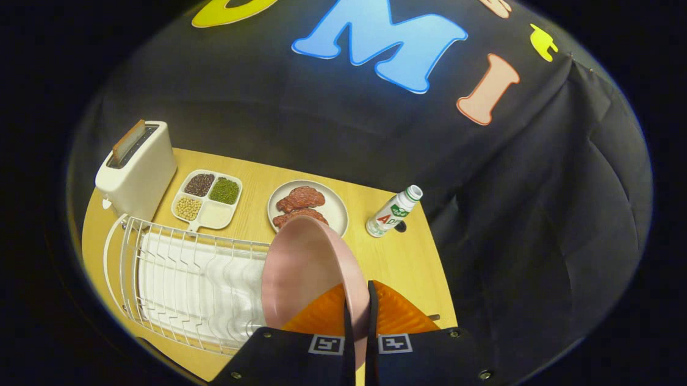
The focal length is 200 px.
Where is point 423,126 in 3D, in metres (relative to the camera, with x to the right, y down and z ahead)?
(0.229, -0.227, 0.522)

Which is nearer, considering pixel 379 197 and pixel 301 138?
pixel 301 138

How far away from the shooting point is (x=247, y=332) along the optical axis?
0.234 m

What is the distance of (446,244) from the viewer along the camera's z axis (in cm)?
83.5

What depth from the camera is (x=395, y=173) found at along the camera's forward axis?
670mm

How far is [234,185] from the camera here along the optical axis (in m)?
0.447

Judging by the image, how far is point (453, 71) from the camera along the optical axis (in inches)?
14.66

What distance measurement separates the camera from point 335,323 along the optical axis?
0.259 feet

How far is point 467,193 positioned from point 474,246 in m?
0.278

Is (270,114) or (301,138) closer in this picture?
(270,114)

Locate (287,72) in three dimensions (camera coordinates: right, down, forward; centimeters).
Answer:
(-13.9, -32.2, 37.0)

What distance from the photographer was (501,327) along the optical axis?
0.405 meters

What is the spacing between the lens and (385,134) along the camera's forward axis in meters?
0.539

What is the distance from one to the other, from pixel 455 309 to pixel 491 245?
0.387 meters

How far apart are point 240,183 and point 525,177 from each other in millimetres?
968

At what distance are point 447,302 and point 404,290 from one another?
0.555 feet

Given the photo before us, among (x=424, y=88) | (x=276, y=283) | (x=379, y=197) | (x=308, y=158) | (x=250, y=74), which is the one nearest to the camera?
(x=276, y=283)
